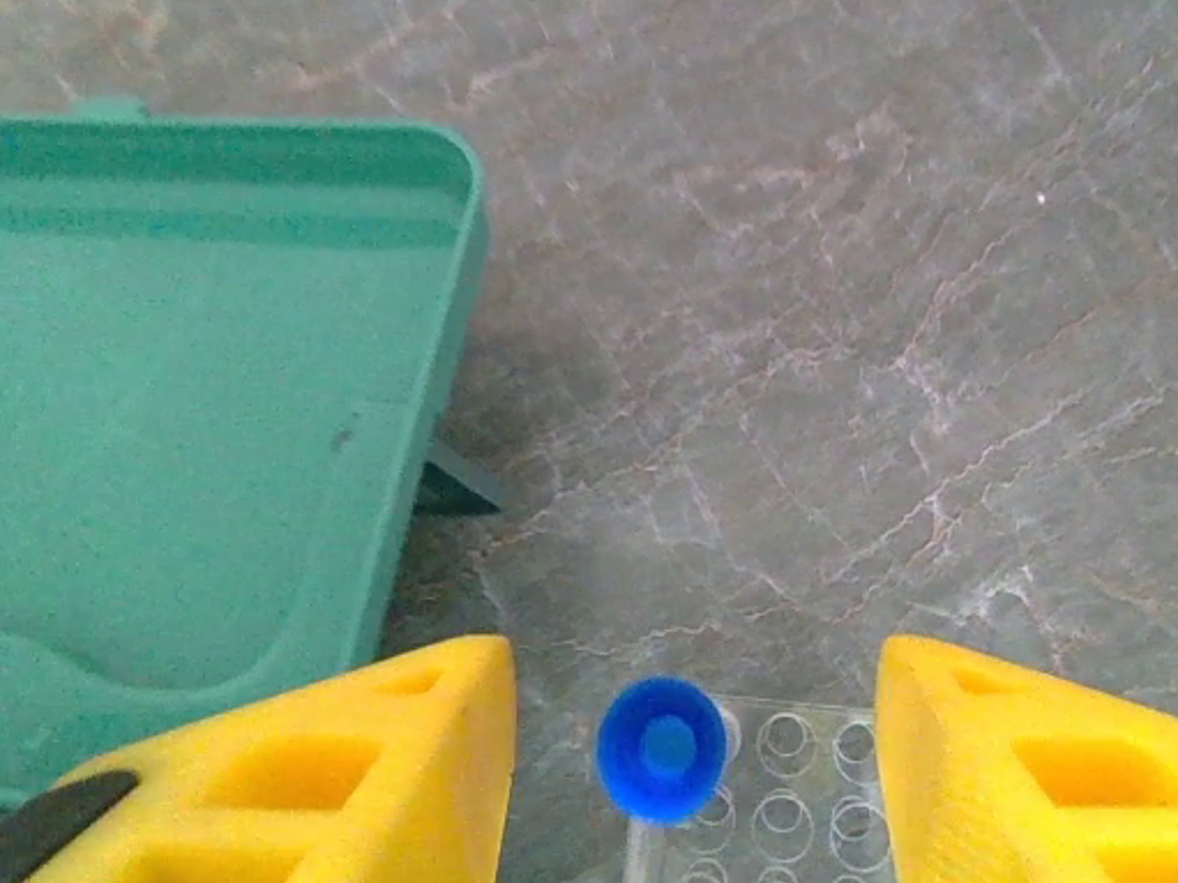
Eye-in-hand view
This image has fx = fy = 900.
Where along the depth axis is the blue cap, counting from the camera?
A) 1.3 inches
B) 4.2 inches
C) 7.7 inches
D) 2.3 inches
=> B
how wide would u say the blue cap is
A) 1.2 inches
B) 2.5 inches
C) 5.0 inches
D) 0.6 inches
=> D
